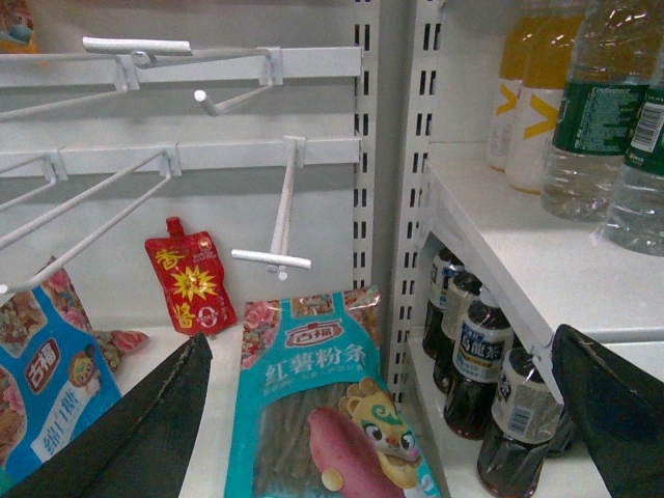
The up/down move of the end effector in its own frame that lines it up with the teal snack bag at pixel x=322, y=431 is 285mm down.
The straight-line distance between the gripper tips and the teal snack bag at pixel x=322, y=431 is 344mm.
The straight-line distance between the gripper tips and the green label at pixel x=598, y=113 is 326mm.
